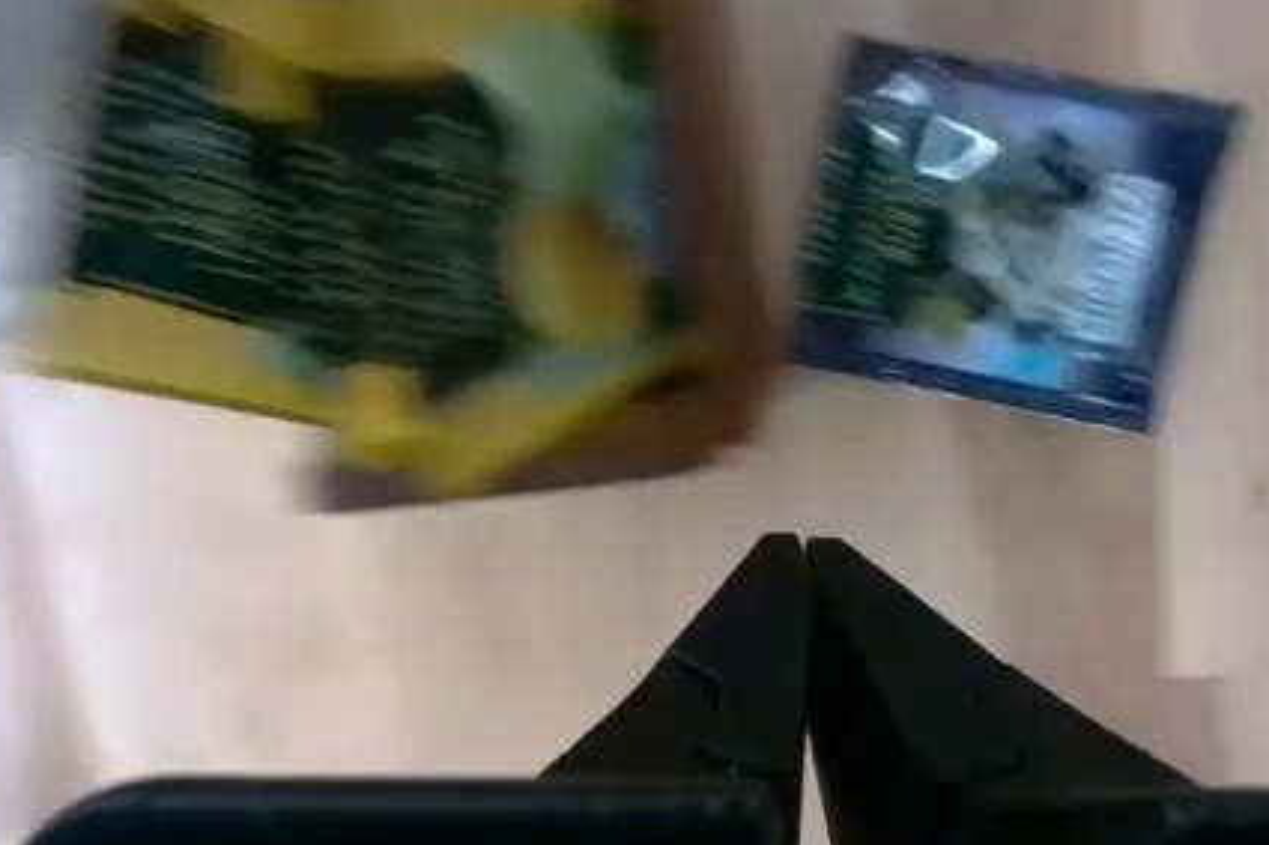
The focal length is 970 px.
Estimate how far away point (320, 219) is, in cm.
14.0
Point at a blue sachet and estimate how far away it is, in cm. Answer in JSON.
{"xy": [1007, 231], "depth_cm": 18.9}
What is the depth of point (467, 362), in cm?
15.0
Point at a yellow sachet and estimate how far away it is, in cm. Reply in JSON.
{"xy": [338, 234], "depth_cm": 14.1}
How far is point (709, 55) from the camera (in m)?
0.192
